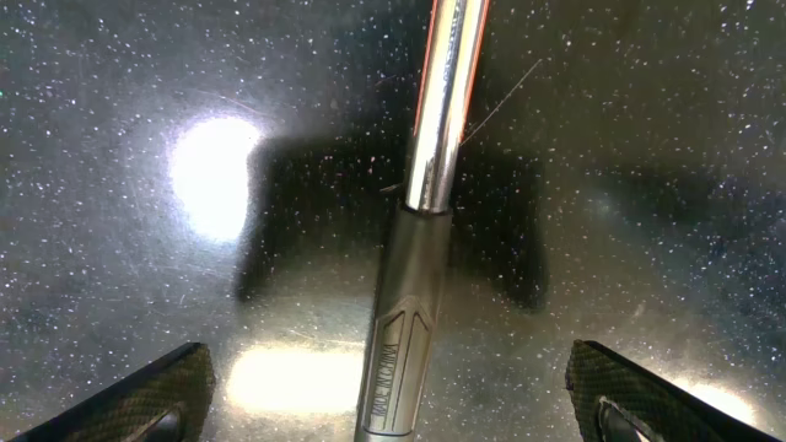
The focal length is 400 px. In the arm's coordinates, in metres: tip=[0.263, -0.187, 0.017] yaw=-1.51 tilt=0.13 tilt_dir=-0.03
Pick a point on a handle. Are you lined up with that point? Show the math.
Handle: pixel (413, 276)
Going straight down, the gripper lands at: (392, 348)
Error right in the picture ≈ 0.004 m
Error up in the picture ≈ 0.021 m
Picture right, in the arm's axes = (cos(yaw), sin(yaw)) = (cos(-1.51), sin(-1.51)) = (0.061, -0.998)
Picture up, in the arm's axes = (-sin(yaw), cos(yaw)) = (0.998, 0.061)
Move = error right × picture right + error up × picture up = 0.004 × (0.061, -0.998) + 0.021 × (0.998, 0.061) = (0.021, -0.003) m
Goal = tip + move = (0.263, -0.187) + (0.021, -0.003) = (0.284, -0.190) m
Distance to move = √(0.021² + (-0.003)²) = 0.021 m
Lined up (within 0.02 m)? 0.021 ≥ 0.02, so no
